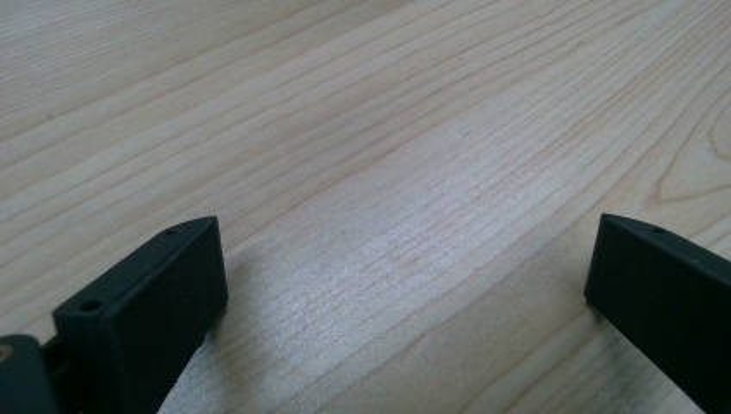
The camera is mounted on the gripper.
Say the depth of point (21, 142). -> About 13.0 cm from the camera.
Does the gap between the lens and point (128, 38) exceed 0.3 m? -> no
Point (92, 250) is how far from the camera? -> It's about 11.2 cm away.
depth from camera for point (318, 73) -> Depth: 14.4 cm.
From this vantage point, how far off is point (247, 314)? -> Roughly 10.5 cm from the viewpoint.
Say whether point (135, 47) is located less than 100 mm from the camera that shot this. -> no
